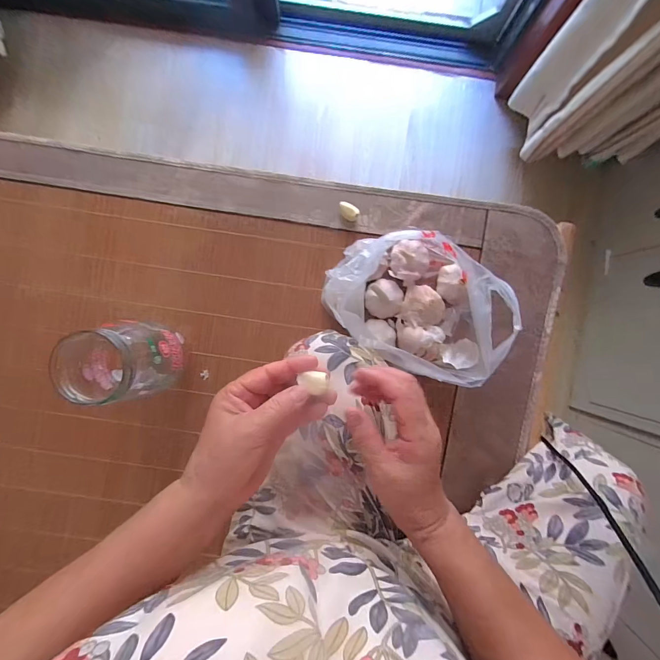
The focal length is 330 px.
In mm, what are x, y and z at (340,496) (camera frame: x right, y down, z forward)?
(12, 181, 354)

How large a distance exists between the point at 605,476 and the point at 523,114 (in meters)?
0.884

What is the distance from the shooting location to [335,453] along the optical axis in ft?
1.160

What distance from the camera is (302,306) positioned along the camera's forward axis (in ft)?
1.588

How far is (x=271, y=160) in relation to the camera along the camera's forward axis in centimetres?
97.2

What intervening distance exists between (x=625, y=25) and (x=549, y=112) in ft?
0.690

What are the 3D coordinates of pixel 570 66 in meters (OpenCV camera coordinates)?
(0.514, -0.562, 0.696)

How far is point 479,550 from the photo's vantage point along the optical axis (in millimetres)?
278

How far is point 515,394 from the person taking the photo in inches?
19.14

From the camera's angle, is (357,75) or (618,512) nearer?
(618,512)

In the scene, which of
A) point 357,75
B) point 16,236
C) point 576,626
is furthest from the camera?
point 357,75

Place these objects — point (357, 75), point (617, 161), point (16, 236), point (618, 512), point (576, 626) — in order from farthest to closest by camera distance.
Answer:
point (357, 75) > point (617, 161) > point (16, 236) > point (618, 512) > point (576, 626)

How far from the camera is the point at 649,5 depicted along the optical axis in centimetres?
52.6

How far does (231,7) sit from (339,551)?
52.32 inches

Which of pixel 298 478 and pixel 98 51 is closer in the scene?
pixel 298 478

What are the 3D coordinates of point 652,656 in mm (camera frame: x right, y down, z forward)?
(668, 677, 677)

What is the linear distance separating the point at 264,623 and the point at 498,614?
0.187m

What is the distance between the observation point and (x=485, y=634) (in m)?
0.260

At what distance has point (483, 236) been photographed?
0.471 m

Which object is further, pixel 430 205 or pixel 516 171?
pixel 516 171

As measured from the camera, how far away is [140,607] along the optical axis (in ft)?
0.726

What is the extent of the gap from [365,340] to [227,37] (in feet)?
3.757

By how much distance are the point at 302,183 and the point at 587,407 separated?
974mm
